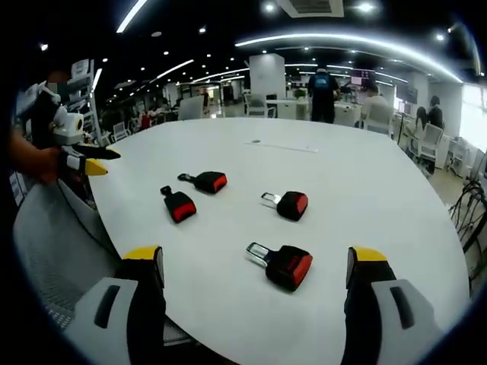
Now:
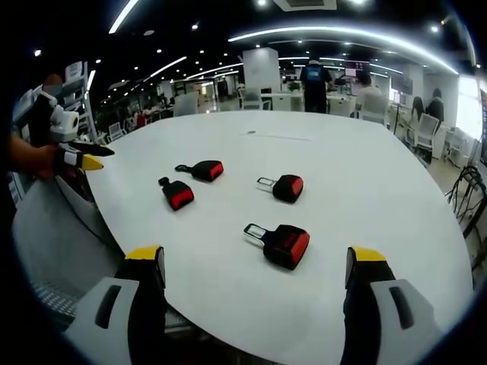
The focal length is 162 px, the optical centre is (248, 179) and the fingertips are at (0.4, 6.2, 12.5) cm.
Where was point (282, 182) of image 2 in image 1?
[287, 199]
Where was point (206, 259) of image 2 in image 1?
[207, 276]
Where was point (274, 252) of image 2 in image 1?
[277, 274]
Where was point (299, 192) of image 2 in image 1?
[303, 210]
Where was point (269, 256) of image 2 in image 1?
[271, 277]
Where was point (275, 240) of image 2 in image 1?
[278, 263]
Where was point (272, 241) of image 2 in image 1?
[275, 263]
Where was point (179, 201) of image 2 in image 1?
[181, 214]
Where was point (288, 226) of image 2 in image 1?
[291, 247]
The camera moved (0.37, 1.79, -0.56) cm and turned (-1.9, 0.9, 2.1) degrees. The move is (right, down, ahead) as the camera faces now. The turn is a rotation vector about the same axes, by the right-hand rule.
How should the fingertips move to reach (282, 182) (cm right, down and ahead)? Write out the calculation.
Match in image 1: (287, 199)
Lens distortion: small
Without the rotation = (287, 199) rotated by (1.9, -0.9, -2.1) degrees = (285, 192)
Disparity in y = 192 - 182 = 10 px
Pixels from centre = 192 - 179 = 13 px
Depth = (focal length × move down - pixels from centre × move ahead) / disparity = (162 × 1.79 - 13 × (-0.56)) / 10 = (289.98 - (-7.28)) / 10 = 297.26 / 10 = 29.7 cm
Right of the camera = (x - centre x) × depth / focal length = (282 - 248) × 29.7 / 162 = 6.2 cm
Down from the camera = (y - centre y) × depth / focal length = (182 - 179) × 29.7 / 162 = 0.5 cm
From the fingertips = (right, down, depth) - fingertips = (6.2, 0.5, 29.7) - (0.4, 6.2, 12.5) = (5.8, -5.7, 17.2) cm
Would closing now pinch that exact spot? no
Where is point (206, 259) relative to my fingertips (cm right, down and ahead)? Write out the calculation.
Match in image 1: (207, 276)
Lens distortion: too large to triangulate
Depth ≈ 19.4 cm
Right of the camera ≈ -5.7 cm
Down from the camera ≈ 10.9 cm
From the fingertips = (right, down, depth) - fingertips = (-5.7, 10.9, 19.4) - (0.4, 6.2, 12.5) = (-6.1, 4.7, 6.9) cm
Would closing now pinch that exact spot? no
